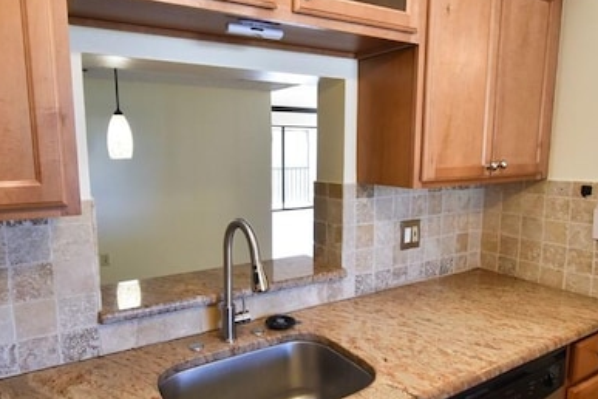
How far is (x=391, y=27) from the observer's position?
132cm

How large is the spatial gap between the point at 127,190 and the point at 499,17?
121 inches

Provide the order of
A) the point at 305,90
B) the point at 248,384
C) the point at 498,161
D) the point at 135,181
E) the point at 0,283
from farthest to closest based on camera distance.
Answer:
the point at 305,90, the point at 135,181, the point at 498,161, the point at 248,384, the point at 0,283

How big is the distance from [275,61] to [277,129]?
404 centimetres

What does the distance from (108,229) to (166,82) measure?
136cm

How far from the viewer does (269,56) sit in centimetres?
142

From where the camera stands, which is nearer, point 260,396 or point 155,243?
point 260,396

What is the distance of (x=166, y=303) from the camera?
50.8 inches

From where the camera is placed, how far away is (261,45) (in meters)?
1.39

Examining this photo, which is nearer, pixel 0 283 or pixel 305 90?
pixel 0 283

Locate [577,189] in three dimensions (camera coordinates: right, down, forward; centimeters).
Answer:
(113, -4, 179)

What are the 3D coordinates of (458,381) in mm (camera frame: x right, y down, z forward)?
(420, 484, 1140)

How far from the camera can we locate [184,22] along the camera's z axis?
1.16 metres

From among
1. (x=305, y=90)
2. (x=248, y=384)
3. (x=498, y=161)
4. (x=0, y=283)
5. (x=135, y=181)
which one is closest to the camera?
(x=0, y=283)

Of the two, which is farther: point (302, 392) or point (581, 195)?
point (581, 195)

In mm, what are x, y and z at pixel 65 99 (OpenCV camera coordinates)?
(-477, -202, 849)

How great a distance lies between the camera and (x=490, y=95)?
1600 millimetres

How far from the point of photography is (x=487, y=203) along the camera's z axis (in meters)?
2.12

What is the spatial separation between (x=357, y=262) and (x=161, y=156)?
258 centimetres

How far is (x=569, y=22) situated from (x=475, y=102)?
0.64m

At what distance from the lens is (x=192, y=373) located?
1230mm

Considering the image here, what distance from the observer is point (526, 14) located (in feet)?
5.47

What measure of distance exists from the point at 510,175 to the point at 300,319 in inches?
39.6
